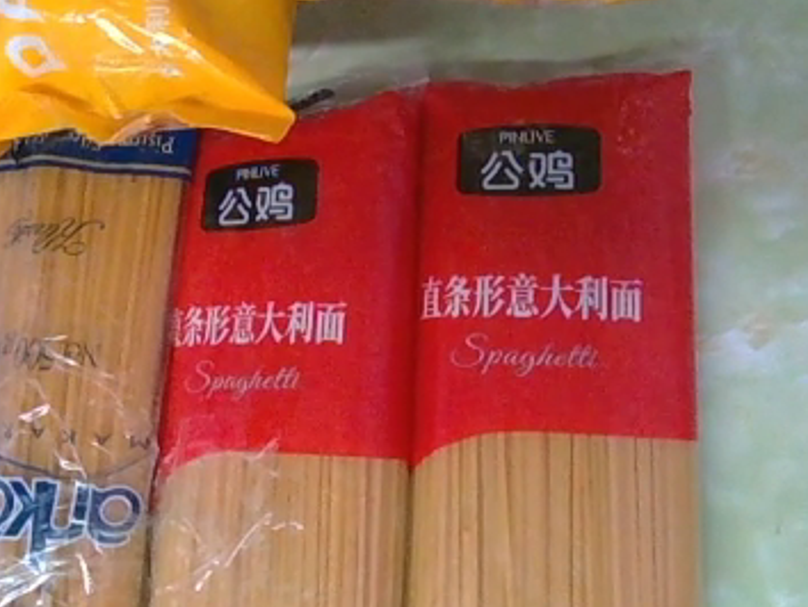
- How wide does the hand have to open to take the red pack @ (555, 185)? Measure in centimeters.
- I'd put it at 7.4cm.
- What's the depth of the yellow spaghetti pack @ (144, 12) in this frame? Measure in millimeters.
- It's roughly 199mm from the lens.
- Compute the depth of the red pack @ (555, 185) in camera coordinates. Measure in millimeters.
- The red pack @ (555, 185) sits about 245mm away.
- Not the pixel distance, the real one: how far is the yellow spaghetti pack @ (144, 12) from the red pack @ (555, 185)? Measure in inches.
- Around 4.6in.
